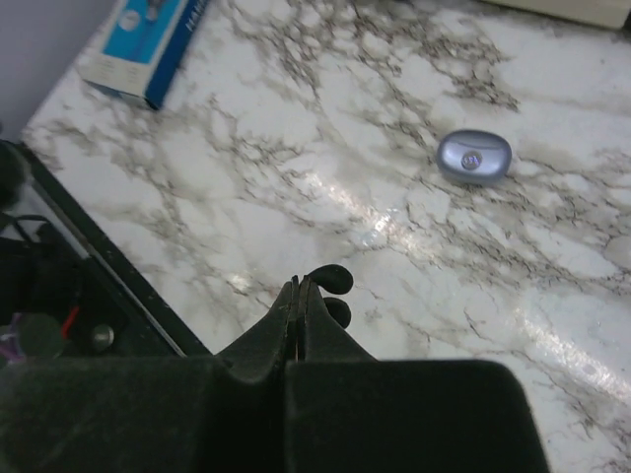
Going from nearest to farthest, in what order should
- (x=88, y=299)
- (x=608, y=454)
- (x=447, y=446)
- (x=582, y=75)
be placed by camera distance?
(x=447, y=446) → (x=608, y=454) → (x=582, y=75) → (x=88, y=299)

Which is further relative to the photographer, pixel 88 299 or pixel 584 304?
pixel 88 299

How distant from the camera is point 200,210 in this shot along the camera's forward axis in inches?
17.51

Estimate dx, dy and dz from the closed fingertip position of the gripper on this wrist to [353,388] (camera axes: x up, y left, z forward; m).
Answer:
(0.007, -0.009, -0.116)

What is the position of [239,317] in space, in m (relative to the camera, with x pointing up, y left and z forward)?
(-0.083, 0.083, 0.405)

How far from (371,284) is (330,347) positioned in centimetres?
29.1

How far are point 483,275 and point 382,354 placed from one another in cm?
11.5

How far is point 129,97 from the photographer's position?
48.3 centimetres

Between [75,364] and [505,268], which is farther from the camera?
[505,268]

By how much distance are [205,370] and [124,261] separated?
1.588ft

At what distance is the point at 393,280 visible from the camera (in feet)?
1.196

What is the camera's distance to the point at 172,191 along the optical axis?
46.2 cm

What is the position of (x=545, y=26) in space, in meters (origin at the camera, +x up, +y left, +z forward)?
(0.204, -0.219, 0.367)

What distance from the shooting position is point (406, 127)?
38.9 centimetres

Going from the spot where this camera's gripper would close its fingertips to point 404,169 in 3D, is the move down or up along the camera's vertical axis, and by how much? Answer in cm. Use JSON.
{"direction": "up", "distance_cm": 8.7}

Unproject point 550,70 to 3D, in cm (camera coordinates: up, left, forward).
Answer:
(15.7, -21.8, 35.8)

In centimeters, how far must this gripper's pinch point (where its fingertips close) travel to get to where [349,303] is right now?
23.0

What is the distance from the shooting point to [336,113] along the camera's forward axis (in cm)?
41.6

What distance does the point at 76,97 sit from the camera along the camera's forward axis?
21.49 inches

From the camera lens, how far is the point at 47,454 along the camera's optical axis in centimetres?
3.0

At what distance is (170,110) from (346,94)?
0.752ft

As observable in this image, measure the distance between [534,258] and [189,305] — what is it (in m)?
0.346

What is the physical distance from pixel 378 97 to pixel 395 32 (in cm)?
7.7

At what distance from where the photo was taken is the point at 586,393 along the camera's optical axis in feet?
0.992

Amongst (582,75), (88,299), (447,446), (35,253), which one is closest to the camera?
(447,446)

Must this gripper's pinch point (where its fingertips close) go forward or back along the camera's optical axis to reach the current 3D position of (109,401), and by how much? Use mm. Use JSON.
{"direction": "back", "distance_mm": 117}

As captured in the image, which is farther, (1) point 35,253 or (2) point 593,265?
(1) point 35,253
